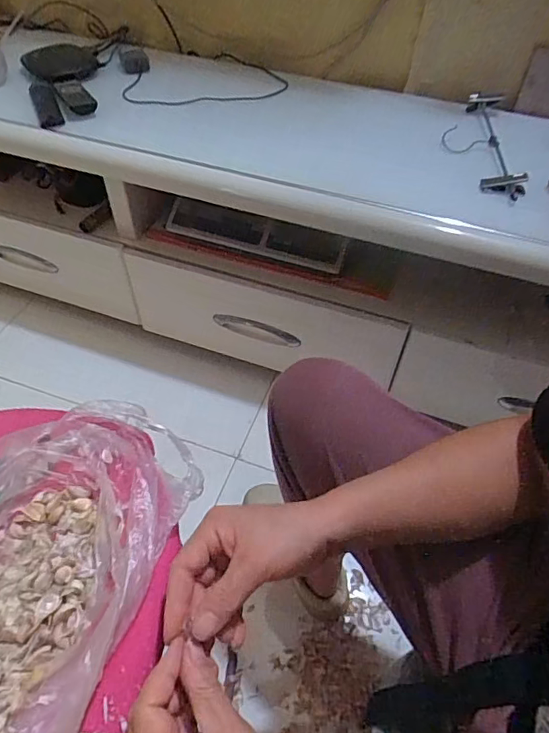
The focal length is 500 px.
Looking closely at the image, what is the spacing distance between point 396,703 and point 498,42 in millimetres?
1188

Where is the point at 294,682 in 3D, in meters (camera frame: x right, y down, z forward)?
(0.027, 0.437, 0.686)

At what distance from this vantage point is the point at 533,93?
0.89 m

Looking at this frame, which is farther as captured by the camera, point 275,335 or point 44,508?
point 275,335

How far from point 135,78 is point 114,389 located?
609 mm

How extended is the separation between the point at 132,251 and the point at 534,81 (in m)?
0.76

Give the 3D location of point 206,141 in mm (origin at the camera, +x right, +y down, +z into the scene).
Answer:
(-143, -474, 1044)

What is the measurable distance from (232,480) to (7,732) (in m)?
0.60

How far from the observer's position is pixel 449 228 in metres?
0.71

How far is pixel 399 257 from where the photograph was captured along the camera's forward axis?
726 millimetres

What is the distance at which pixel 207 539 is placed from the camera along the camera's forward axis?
32.6 centimetres

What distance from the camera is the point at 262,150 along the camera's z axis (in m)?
1.13

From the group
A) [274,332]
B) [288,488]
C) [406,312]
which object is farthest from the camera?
[274,332]

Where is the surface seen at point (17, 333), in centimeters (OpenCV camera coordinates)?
(-56.0, -7.2, 107.8)

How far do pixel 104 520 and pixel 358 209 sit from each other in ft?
1.77

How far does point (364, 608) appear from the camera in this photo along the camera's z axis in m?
0.75

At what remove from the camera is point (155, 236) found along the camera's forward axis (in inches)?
35.76

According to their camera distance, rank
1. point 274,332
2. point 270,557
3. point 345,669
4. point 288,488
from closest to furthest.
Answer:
point 270,557, point 288,488, point 345,669, point 274,332

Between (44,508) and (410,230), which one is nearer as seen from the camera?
(44,508)

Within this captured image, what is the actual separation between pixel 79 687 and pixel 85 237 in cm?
80.6

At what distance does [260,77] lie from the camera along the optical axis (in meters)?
1.08

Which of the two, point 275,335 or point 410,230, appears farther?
point 275,335

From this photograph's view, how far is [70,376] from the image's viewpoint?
1.01 meters
